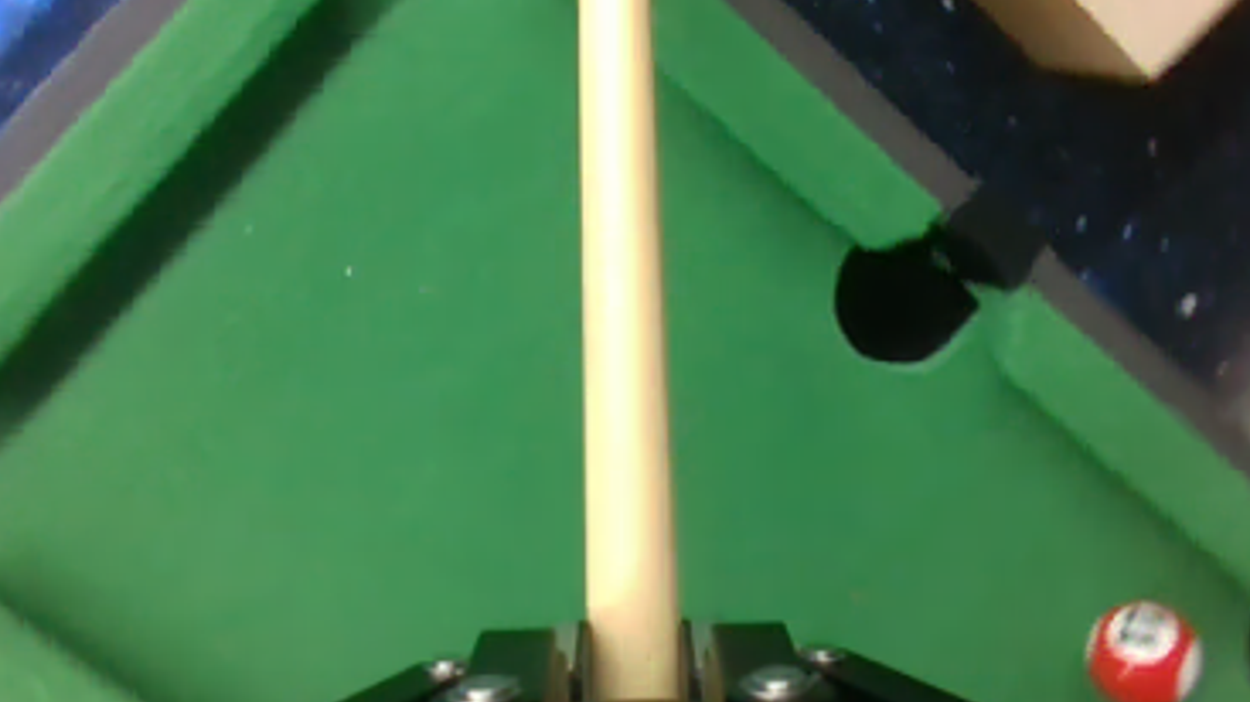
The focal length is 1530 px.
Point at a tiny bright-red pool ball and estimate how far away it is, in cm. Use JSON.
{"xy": [1146, 649], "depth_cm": 36.2}
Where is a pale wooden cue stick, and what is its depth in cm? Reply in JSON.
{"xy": [631, 577], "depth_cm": 16.4}
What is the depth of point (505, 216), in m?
0.339
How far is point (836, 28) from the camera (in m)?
0.399
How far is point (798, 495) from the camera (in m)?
0.356
